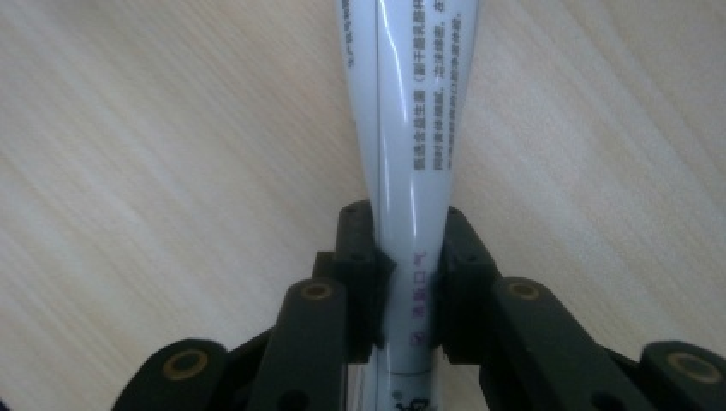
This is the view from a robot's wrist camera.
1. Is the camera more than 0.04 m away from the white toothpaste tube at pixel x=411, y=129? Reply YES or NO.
YES
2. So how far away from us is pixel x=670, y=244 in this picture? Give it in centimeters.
11.3 cm
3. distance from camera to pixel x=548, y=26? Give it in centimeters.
10.8 cm
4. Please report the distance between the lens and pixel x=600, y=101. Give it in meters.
0.109 m
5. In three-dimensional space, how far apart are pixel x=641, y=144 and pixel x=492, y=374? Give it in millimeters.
87 mm
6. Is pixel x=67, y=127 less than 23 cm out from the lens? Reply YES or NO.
YES
